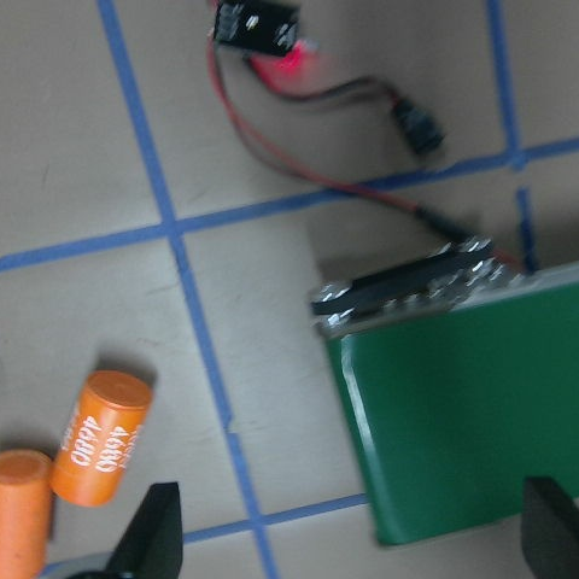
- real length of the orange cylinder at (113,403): 92 millimeters
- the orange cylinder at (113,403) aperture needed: 45 millimeters
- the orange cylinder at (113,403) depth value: 362 millimeters
